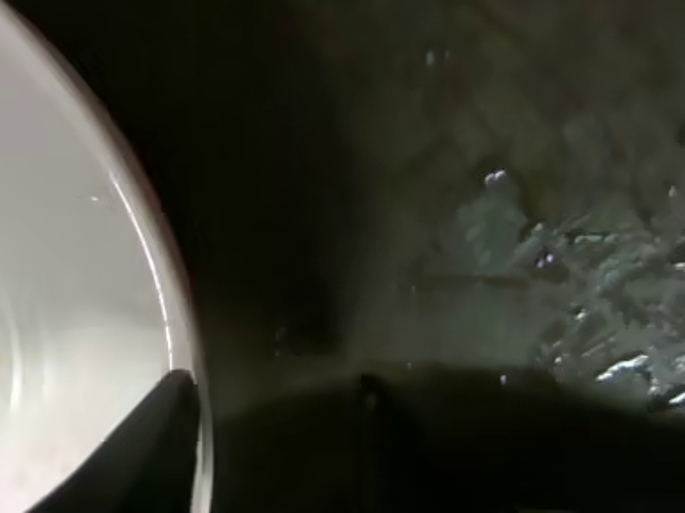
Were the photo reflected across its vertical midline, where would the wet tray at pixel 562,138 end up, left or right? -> left
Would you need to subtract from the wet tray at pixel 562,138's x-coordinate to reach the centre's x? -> yes
